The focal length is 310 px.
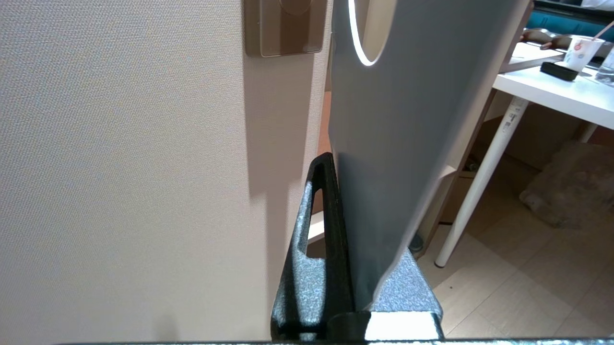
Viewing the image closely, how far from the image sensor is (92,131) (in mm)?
241

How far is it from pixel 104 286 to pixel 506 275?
133.7 cm

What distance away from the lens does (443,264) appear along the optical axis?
1185 millimetres

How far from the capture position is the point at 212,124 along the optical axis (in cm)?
30.3

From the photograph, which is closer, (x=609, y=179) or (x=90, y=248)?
(x=90, y=248)

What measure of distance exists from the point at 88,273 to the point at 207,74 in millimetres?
224

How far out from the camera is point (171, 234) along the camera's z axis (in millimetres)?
340

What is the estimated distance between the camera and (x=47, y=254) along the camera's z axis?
10.55 inches

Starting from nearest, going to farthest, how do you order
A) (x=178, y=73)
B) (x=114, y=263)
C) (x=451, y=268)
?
(x=178, y=73), (x=114, y=263), (x=451, y=268)

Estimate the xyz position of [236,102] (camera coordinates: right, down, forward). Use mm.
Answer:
(-69, -74, 306)

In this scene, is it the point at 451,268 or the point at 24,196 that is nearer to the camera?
the point at 24,196

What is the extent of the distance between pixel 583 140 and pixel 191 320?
5.912 ft

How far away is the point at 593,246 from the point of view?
1.365 metres

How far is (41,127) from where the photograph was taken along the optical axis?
221 millimetres

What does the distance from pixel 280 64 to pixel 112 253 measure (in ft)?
0.824

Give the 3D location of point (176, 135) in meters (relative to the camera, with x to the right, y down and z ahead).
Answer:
(-0.119, -0.038, 0.286)

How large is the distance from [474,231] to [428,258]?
29.9cm

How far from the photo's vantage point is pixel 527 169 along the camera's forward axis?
179.3 centimetres

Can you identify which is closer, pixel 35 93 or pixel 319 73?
pixel 35 93

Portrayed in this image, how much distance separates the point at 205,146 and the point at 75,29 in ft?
0.444

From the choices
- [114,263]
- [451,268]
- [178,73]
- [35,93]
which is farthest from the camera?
[451,268]

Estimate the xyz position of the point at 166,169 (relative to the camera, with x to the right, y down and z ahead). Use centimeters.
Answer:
(-13.3, -0.7, 29.7)

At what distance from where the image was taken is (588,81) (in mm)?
830
